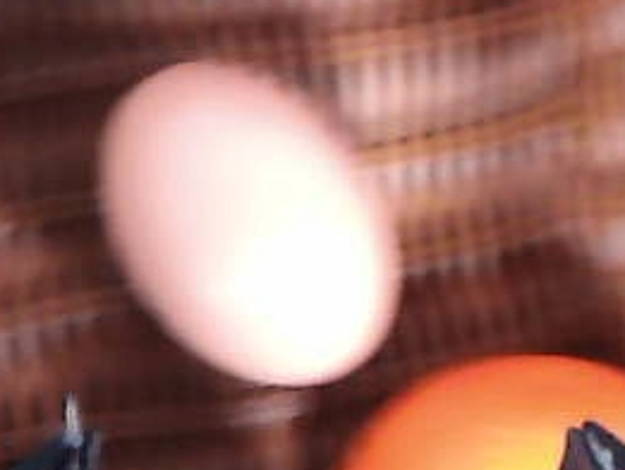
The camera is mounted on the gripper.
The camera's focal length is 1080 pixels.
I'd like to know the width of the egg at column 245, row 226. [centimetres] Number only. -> 4.4
